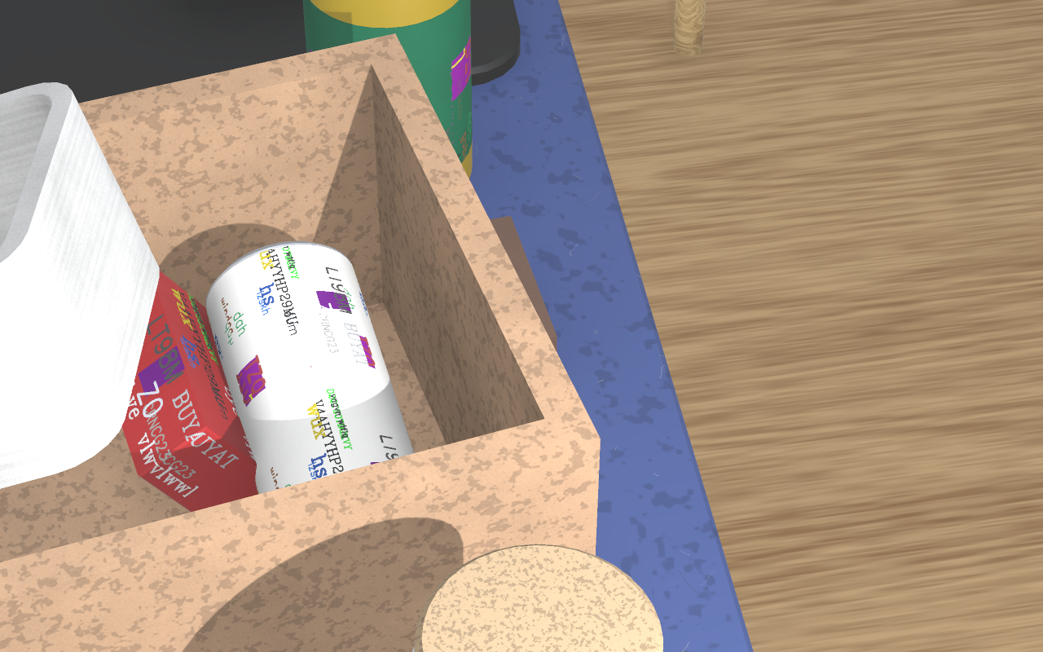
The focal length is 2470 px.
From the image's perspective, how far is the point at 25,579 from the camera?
69.4 cm

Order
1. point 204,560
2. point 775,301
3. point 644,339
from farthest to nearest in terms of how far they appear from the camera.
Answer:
1. point 775,301
2. point 644,339
3. point 204,560

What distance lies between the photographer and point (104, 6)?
1048 mm

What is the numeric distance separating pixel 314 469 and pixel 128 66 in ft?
0.959

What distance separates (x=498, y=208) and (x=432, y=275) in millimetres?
141

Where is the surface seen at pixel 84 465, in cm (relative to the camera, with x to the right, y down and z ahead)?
(-15.5, 5.0, 87.8)

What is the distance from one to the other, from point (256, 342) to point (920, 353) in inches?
52.11

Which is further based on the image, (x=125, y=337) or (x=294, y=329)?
(x=294, y=329)

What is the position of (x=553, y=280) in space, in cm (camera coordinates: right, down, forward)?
(1.2, -1.7, 94.9)

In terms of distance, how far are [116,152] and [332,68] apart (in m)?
0.079

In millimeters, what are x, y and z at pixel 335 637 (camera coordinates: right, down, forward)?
(-57, 95, 755)

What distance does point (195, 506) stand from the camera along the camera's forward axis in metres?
0.813

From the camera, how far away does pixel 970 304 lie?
211.6cm

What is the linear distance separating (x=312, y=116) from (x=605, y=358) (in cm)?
14.8

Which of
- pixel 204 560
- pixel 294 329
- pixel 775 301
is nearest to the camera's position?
pixel 204 560

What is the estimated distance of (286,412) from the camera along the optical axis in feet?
2.638

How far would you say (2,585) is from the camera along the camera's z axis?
0.693 meters

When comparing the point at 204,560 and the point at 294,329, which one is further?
the point at 294,329

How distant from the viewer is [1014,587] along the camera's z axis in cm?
190.3

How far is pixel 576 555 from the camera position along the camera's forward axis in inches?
26.11

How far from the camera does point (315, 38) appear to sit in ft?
3.031

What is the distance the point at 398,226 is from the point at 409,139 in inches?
2.26

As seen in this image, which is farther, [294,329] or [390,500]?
[294,329]
